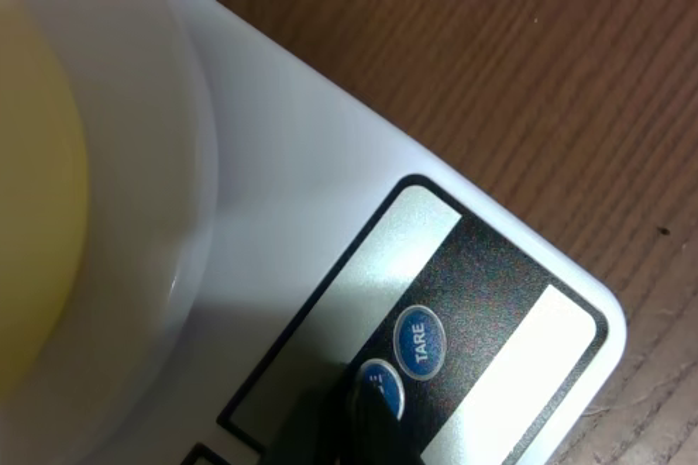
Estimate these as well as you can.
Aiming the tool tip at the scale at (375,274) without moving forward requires 0.3 inches right and 1.0 inches up.
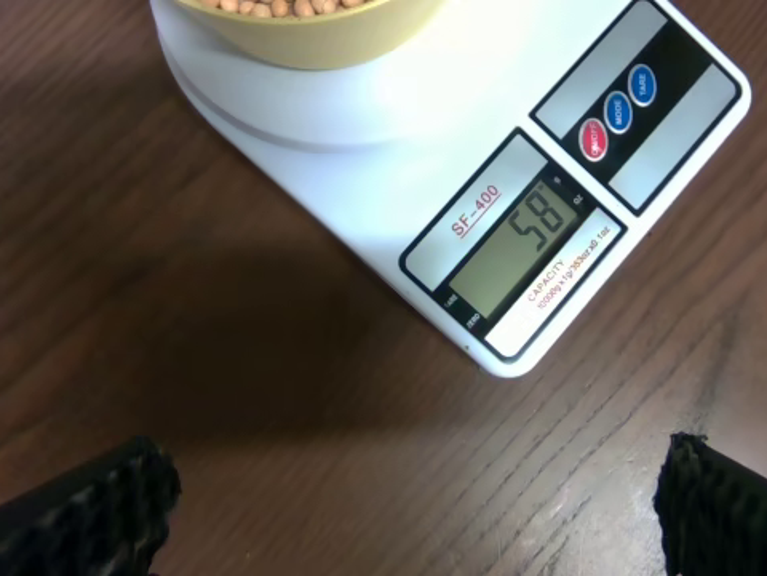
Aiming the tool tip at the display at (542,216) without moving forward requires 1.7 inches right and 0.5 inches up.
